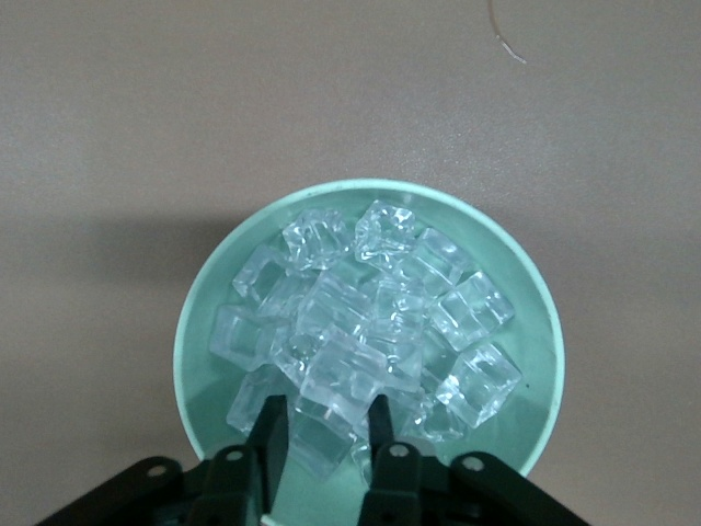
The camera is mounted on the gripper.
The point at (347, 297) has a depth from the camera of 16.4 centimetres.
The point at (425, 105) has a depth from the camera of 18.4 centimetres.
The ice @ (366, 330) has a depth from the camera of 16.4 centimetres.
